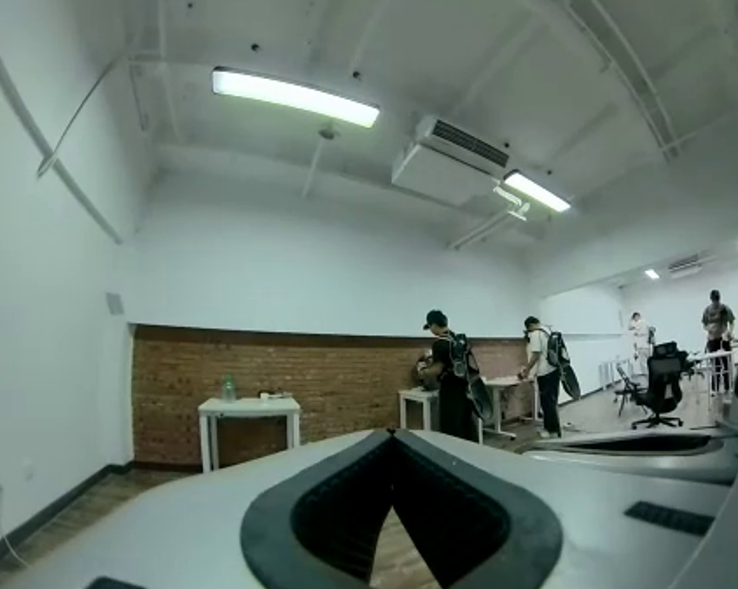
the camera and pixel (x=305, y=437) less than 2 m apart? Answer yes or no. No.
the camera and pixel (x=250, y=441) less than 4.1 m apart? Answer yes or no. Yes.
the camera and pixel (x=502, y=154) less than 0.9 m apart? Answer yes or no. No.
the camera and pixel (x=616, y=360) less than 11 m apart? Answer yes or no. Yes.
